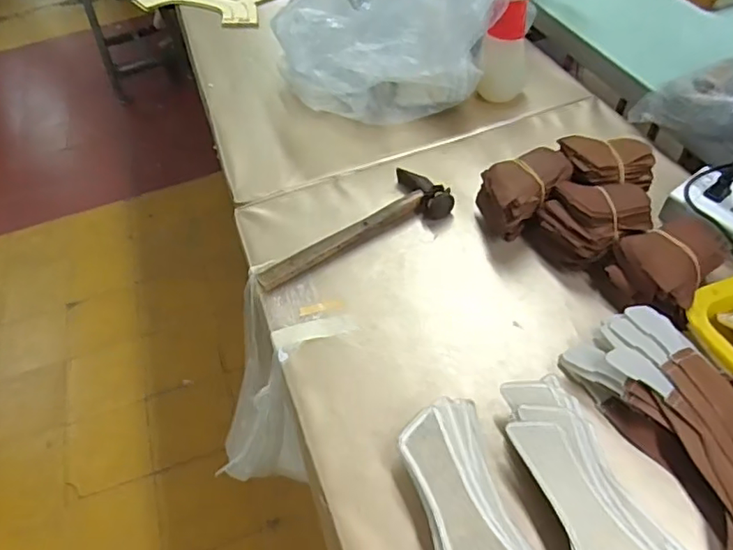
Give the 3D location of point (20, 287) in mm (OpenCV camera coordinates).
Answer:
(-1024, 36, 1620)

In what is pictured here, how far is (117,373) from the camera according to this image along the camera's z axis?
4.656 feet

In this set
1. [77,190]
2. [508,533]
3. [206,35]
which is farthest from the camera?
[77,190]

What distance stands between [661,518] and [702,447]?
0.210ft

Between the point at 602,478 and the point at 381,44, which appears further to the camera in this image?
the point at 381,44

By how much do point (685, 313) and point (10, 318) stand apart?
1.670m

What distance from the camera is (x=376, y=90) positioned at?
79.3cm

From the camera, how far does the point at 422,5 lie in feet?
2.198

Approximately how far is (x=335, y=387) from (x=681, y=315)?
324 mm

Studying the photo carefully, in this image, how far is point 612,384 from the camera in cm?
48.4

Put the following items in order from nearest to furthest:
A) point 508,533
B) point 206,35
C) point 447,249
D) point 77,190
point 508,533 < point 447,249 < point 206,35 < point 77,190

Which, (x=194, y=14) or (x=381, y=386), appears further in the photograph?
(x=194, y=14)

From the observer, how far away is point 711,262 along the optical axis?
0.555m

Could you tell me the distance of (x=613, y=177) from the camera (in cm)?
59.6

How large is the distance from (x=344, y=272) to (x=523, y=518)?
11.87 inches

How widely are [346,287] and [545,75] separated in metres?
0.502

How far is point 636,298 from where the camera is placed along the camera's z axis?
53.4 centimetres

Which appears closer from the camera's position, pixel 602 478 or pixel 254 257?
pixel 602 478

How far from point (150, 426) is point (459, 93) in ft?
3.488

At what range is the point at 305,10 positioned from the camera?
2.435 feet

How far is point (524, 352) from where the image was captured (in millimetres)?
541

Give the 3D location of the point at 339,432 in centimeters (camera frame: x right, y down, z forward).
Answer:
(-2.4, 14.3, 50.7)

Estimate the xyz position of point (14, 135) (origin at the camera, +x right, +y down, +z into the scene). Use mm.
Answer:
(-1420, -564, 2206)
